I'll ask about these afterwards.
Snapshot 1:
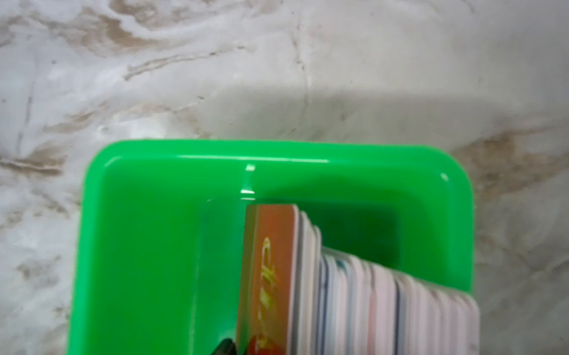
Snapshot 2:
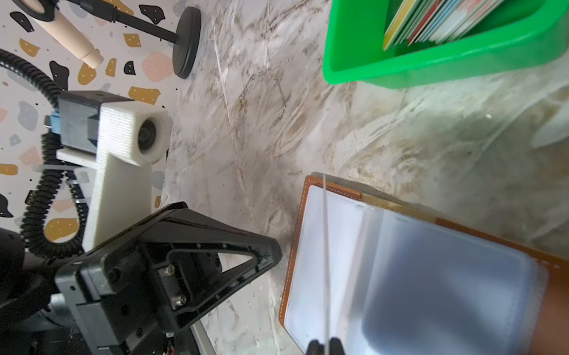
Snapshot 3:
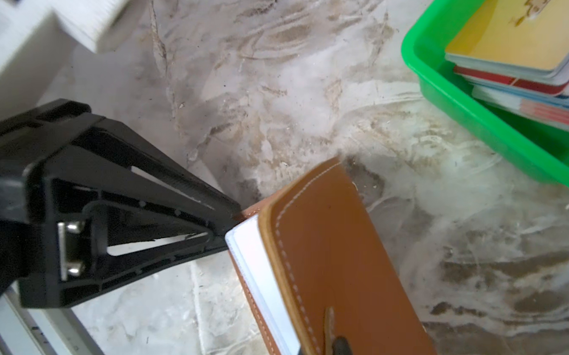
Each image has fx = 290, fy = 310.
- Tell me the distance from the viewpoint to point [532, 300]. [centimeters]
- 11.5 centimetres
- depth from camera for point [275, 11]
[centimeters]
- 19.7 centimetres
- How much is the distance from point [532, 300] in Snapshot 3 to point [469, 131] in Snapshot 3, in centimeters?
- 8.1 centimetres
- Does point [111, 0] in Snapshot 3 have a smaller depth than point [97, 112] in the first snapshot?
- yes
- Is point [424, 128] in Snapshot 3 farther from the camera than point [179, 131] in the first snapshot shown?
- yes
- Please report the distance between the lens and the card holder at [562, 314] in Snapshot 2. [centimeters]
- 7.5 centimetres
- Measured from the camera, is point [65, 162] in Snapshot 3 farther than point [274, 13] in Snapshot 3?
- no
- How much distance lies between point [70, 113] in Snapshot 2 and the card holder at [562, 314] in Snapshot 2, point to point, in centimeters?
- 23.7 centimetres
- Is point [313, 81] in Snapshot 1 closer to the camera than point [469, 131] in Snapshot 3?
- yes
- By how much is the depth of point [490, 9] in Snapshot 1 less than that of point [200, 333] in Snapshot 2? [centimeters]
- 25.4 centimetres
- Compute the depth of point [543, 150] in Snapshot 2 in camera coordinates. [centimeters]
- 9.0 centimetres
